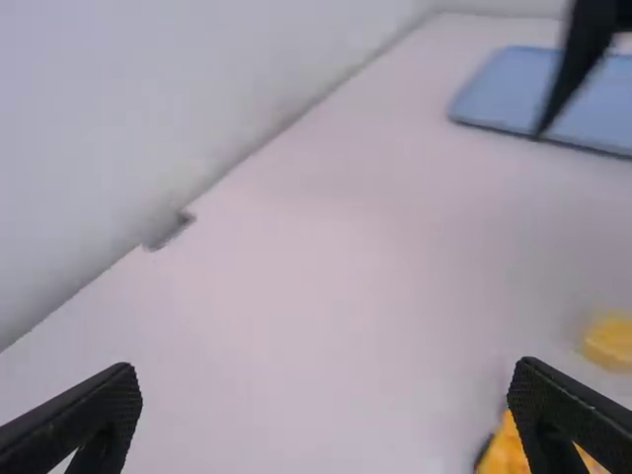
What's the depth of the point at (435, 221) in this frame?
~41.6 centimeters.
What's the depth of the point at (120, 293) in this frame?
~39.9 centimeters.
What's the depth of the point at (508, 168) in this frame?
~46.4 centimeters.
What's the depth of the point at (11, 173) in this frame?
~34.3 centimeters.
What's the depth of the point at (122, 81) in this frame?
~39.1 centimeters.
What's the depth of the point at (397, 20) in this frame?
~77.3 centimeters.
